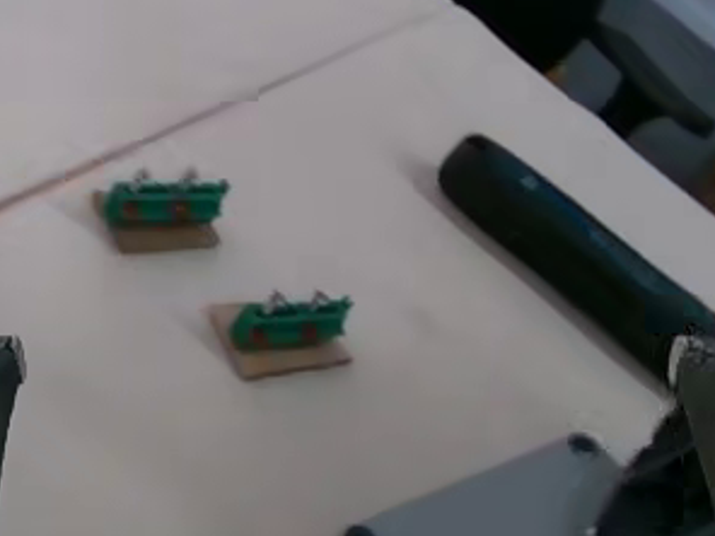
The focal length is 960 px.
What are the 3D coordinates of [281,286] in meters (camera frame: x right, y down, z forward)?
(-0.029, 0.007, 0.362)

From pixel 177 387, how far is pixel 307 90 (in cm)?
23.4

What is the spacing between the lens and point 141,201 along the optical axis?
0.311m

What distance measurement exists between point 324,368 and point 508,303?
13.9cm

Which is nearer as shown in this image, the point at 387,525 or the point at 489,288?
the point at 387,525

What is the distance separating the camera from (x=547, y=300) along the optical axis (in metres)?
0.468

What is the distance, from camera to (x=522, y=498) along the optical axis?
0.218 m

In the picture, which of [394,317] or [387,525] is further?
[394,317]

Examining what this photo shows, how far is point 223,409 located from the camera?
30.1cm

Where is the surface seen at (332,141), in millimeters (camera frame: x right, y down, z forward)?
(-13, -62, 469)

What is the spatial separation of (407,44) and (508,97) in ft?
0.259

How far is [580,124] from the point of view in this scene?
2.196 feet

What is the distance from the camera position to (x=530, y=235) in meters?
0.450

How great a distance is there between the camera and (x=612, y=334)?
460 mm

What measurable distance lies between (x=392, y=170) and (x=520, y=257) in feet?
0.252

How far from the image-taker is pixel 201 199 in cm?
32.5

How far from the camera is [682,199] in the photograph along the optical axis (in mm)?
663

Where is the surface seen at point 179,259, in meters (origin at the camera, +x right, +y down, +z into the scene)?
(-0.064, -0.003, 0.338)

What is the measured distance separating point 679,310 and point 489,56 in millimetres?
283

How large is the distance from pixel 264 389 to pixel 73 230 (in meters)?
0.085
